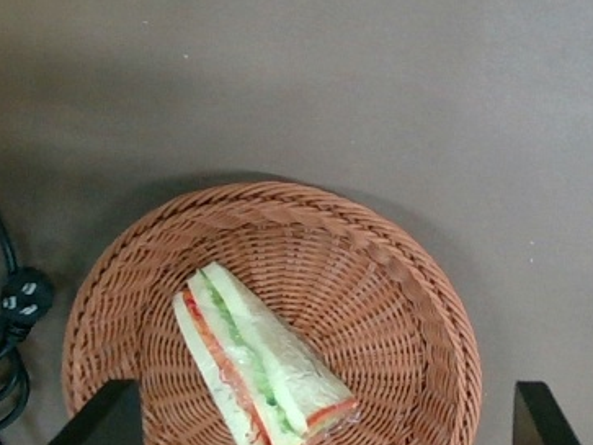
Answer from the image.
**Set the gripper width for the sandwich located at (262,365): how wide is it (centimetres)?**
7.0 cm

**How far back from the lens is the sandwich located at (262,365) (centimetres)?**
39.7 cm

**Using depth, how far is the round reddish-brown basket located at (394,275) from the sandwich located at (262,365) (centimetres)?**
11.8 cm

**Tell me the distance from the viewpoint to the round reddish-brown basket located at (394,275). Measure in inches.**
18.3 in

